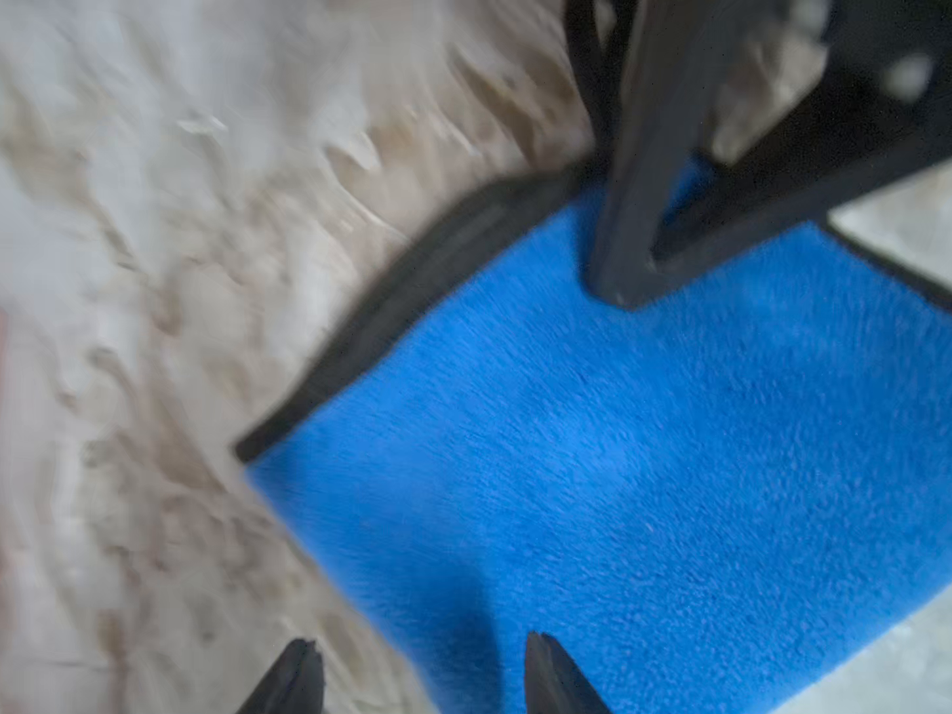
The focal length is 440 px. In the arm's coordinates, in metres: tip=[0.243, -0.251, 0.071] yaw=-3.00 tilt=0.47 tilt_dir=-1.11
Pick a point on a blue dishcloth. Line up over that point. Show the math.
Blue dishcloth: pixel (701, 482)
Going straight down, the gripper lands at: (453, 553)
Error right in the image ~ 0.074 m
Error up in the image ~ 0.029 m
Image right, in the arm's axes = (cos(yaw), sin(yaw)) = (cos(-3.00), sin(-3.00)) = (-0.990, -0.141)
Image up, in the arm's axes = (-sin(yaw), cos(yaw)) = (0.141, -0.990)
Move = error right * image right + error up * image up = 0.074 * (-0.990, -0.141) + 0.029 * (0.141, -0.990) = (-0.069, -0.039) m
Target = tip + move = (0.243, -0.251) + (-0.069, -0.039) = (0.174, -0.290) m
Length of the move = sqrt((-0.069)**2 + (-0.039)**2) = 0.079 m
Lined up already (within 0.02 m)? 0.079 >= 0.02, so no
